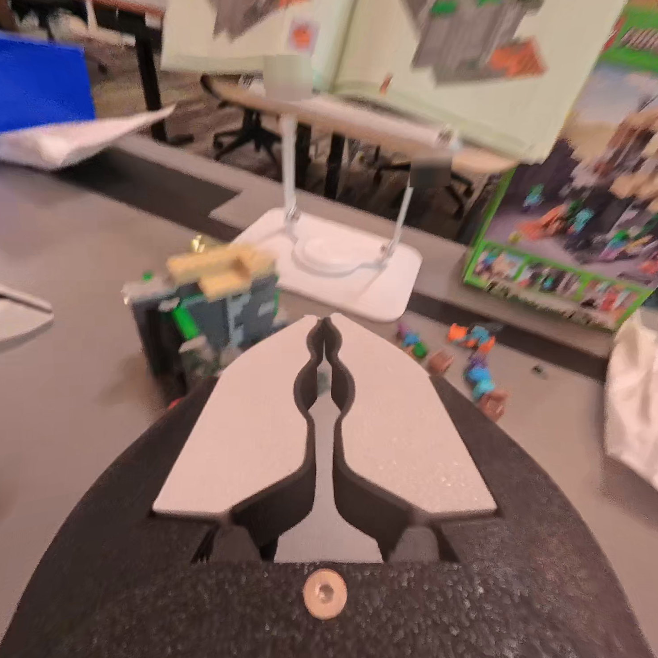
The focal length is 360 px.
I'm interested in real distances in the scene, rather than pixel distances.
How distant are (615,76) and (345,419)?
1.365 feet

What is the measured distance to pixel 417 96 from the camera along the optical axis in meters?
0.294

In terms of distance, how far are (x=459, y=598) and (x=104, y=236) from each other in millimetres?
498

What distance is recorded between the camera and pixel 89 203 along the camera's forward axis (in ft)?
1.558

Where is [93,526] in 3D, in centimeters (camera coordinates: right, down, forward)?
(-4.0, 3.4, 6.0)

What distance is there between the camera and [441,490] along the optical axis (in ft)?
0.218

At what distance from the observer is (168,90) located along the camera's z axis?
133.40 inches

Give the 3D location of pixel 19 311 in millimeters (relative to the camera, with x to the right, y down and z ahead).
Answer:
(-144, -8, 166)

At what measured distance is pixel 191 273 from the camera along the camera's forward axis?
25.5 centimetres

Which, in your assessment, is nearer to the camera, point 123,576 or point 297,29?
point 123,576

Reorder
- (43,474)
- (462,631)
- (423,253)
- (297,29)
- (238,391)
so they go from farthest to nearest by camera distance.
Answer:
(423,253), (297,29), (43,474), (238,391), (462,631)

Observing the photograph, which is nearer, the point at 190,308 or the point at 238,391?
the point at 238,391

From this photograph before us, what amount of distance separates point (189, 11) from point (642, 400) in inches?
21.66

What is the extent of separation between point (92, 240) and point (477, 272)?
46.2 centimetres

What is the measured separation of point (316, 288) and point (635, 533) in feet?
1.123

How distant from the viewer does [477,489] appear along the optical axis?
2.62 inches

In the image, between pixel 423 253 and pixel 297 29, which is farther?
pixel 423 253

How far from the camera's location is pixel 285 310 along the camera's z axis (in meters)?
0.374

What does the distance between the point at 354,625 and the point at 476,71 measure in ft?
1.164

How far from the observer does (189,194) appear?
532mm

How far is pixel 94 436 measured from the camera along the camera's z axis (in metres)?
0.255

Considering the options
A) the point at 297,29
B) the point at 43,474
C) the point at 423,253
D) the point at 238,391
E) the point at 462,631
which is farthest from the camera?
the point at 423,253

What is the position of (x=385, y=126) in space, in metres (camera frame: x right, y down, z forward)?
(0.048, -0.170, 0.310)
